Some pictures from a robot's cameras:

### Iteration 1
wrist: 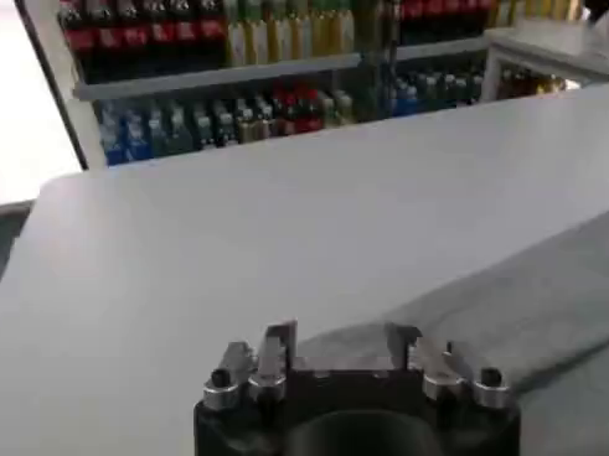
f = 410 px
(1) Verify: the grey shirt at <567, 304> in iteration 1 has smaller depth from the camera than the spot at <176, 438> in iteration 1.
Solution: no
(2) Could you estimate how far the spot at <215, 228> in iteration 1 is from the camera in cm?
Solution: 46.3

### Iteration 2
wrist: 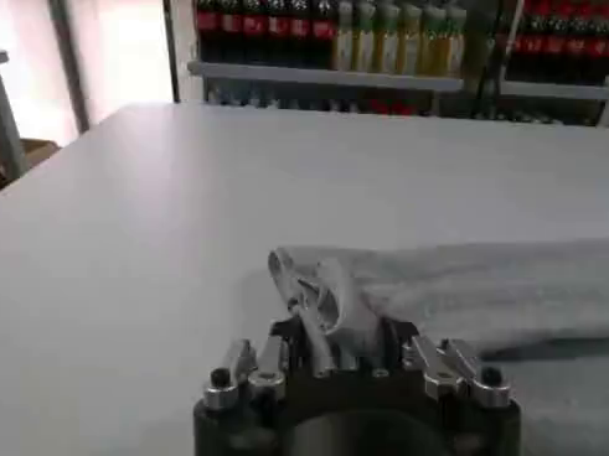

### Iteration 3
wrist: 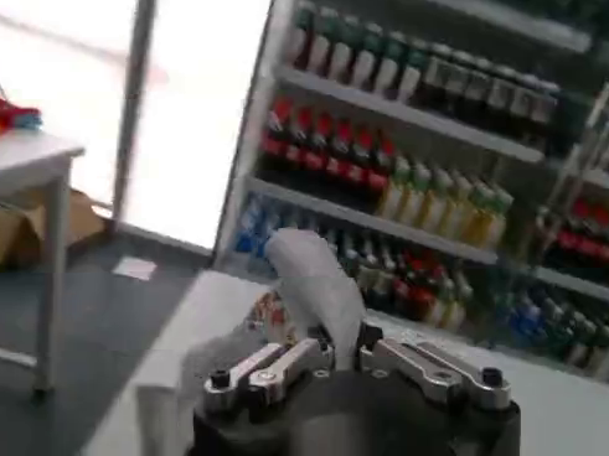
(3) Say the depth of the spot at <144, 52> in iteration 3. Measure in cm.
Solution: 182.3
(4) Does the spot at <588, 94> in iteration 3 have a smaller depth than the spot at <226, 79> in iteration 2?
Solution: yes
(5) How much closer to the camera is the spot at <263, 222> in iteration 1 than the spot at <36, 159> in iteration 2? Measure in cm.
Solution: 131.7
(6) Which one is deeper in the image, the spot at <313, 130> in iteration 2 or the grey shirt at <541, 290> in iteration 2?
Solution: spot at <313, 130> in iteration 2
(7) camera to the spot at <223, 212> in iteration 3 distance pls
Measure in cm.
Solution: 127.4
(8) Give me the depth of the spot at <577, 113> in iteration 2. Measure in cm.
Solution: 155.9
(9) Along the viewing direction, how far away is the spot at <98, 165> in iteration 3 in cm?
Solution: 204.2
